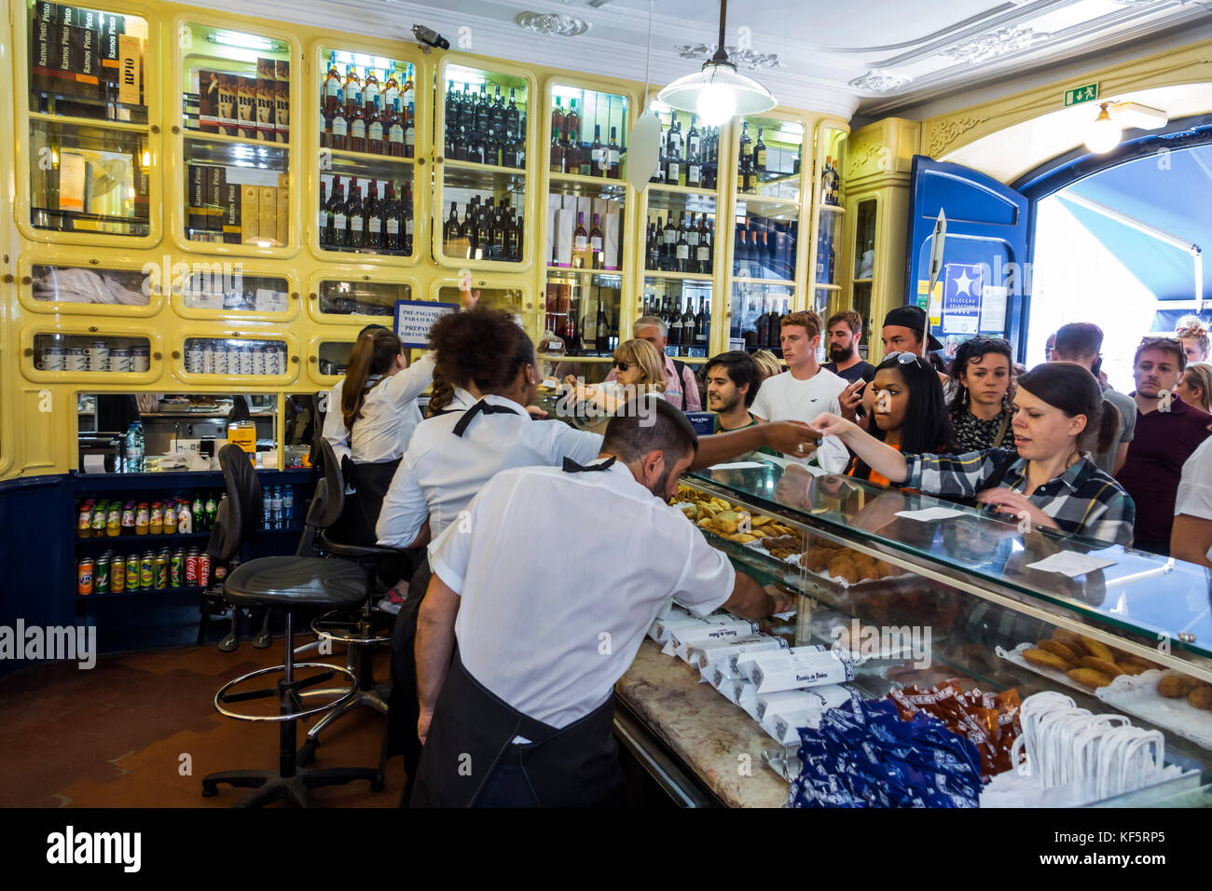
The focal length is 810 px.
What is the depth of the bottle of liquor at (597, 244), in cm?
503.5
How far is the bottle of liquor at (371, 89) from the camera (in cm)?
447.7
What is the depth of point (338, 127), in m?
4.398
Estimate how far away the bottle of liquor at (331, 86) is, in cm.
442.2
